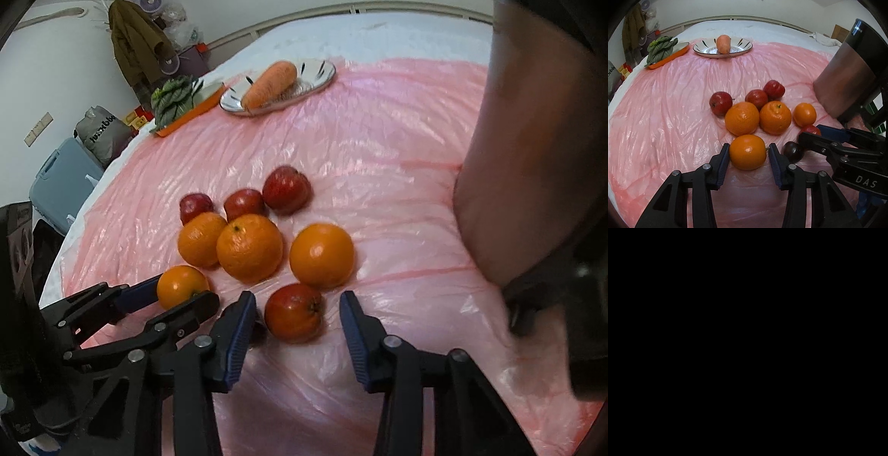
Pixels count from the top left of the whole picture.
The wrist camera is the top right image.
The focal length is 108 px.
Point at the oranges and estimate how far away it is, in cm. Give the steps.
Pixel: (775, 116)
Edges: (762, 130), (787, 106)
Apparent span = √((787 − 762)² + (130 − 106)²) = 35 px
Physical span ≈ 4.4 cm
Depth = focal length × physical span / apparent span = 108 × 4.4 / 35 = 13.6 cm
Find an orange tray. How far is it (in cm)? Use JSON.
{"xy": [678, 52], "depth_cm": 22.8}
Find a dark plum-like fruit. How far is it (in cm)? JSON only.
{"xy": [792, 152], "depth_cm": 11.0}
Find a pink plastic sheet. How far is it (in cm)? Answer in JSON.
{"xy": [669, 105], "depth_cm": 12.9}
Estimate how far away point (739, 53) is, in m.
0.247
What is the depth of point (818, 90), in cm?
21.3
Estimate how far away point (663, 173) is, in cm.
8.0
